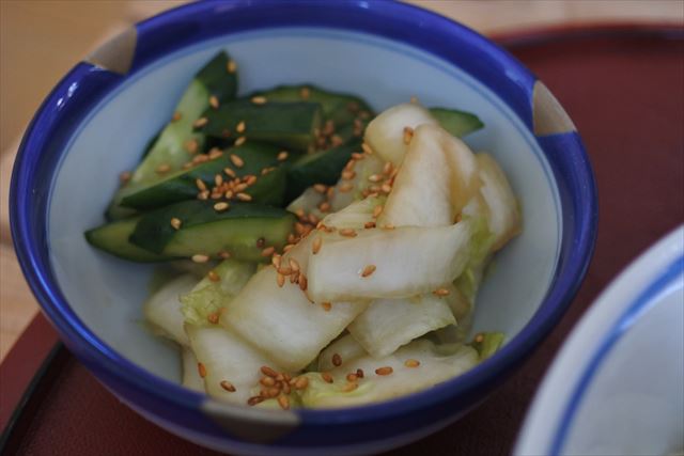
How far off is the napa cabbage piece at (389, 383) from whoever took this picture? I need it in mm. 241 mm.
